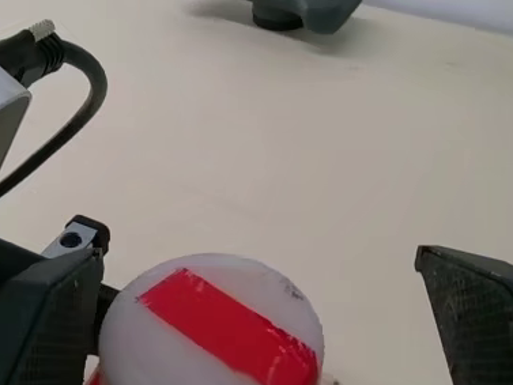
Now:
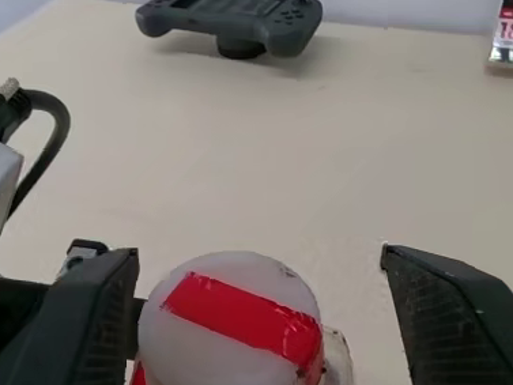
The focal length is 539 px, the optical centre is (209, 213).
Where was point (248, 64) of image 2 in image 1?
[283, 37]
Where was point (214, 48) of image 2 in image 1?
[249, 16]
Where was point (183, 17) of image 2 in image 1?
out of view
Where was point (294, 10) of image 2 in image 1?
out of view
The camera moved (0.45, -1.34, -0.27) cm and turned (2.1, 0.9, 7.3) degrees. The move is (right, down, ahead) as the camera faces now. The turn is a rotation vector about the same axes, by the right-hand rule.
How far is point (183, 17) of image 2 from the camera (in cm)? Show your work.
Match in image 1: out of view, so can't triangulate
Estimated depth ≈ 61.0 cm
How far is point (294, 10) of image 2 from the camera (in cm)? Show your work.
Match in image 1: out of view, so can't triangulate
Estimated depth ≈ 56.5 cm
